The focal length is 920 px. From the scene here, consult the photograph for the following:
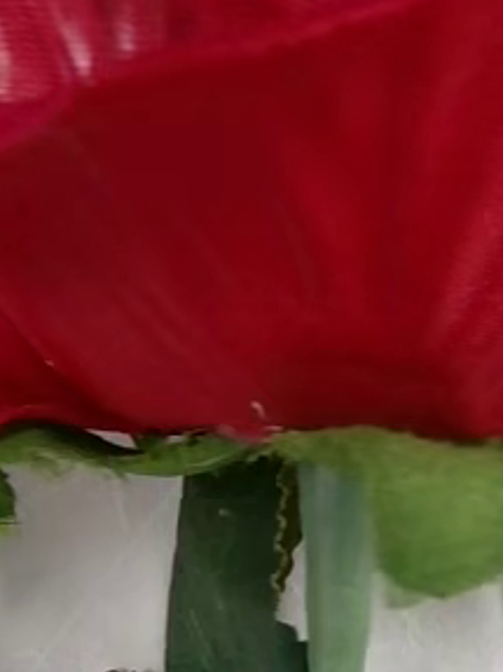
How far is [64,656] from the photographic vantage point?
11.1cm

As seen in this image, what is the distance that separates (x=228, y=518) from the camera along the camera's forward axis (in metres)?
0.093

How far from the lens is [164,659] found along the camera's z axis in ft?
0.348

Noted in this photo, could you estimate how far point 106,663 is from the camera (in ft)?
0.359

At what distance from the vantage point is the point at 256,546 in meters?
0.090

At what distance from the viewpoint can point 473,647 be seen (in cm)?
10.2

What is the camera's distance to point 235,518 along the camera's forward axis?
0.302 feet

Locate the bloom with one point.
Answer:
[368,104]

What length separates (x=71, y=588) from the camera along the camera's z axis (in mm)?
112
